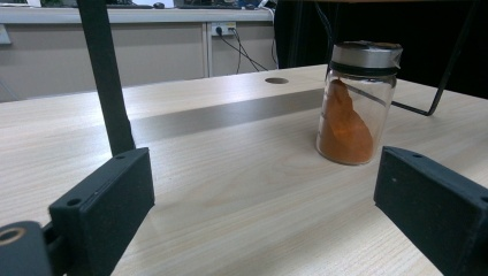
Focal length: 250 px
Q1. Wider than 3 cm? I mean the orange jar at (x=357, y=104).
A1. yep

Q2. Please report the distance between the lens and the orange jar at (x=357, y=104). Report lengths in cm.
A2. 21.6 cm

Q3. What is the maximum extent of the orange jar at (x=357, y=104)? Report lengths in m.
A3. 0.109 m

